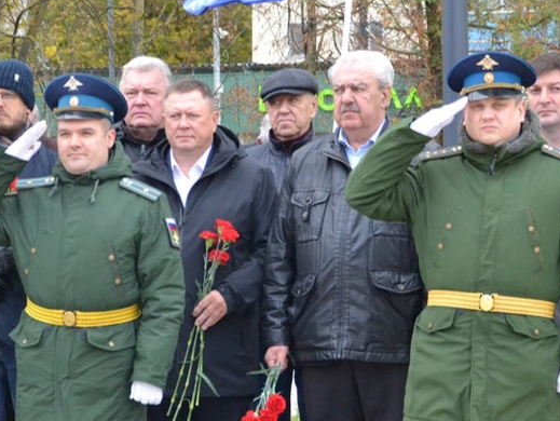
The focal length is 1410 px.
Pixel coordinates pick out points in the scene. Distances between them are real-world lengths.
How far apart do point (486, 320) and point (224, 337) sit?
56.7 inches

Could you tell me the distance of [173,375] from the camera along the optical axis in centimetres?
629

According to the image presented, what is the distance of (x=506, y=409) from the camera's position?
17.5 ft

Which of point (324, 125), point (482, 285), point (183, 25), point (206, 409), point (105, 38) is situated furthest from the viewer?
point (324, 125)

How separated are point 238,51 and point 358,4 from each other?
16346 mm

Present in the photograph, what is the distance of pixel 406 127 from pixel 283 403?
51.8 inches

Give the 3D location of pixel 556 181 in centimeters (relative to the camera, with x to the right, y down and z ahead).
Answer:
(106, -11, 542)

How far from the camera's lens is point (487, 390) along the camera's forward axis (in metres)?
5.35

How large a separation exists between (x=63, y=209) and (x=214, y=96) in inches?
44.7

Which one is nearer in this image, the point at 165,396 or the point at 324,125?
the point at 165,396

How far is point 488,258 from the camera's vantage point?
17.7 ft

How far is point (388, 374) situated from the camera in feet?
20.1

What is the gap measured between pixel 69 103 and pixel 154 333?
41.6 inches

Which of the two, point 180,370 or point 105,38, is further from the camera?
point 105,38

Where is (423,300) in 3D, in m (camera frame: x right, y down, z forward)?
(0.63, 0.39, 6.15)

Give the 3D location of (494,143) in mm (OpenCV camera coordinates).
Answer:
(832, -261, 5474)

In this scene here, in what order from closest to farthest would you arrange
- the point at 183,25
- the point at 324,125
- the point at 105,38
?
1. the point at 105,38
2. the point at 183,25
3. the point at 324,125

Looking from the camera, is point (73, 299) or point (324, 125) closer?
point (73, 299)

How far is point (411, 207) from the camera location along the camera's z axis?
5.69 m

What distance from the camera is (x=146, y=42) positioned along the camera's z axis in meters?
18.7

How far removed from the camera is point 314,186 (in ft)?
20.9

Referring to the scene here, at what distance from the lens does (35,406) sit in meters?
5.87

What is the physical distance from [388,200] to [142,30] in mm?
13782
